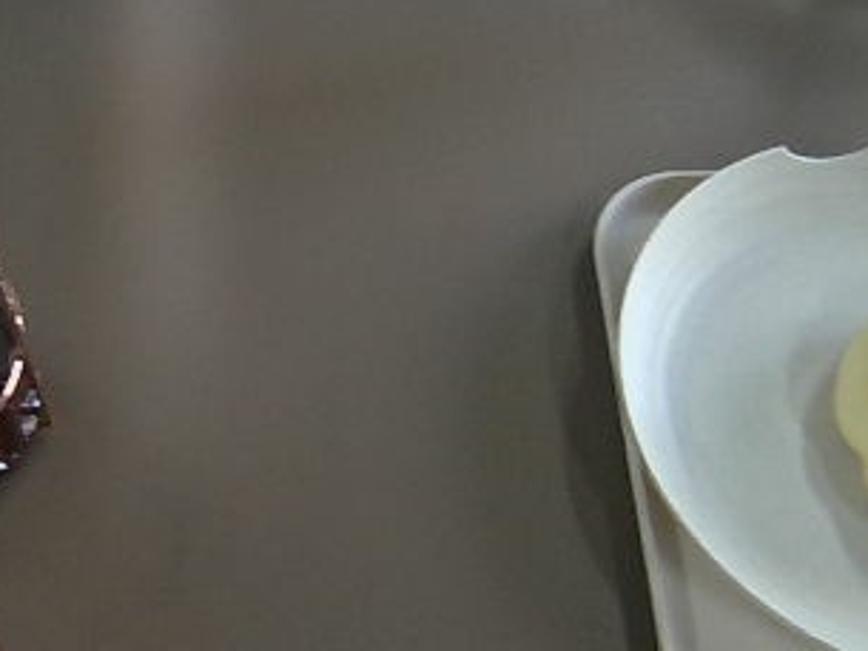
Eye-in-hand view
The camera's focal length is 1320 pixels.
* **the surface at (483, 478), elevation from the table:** 0.0 cm.
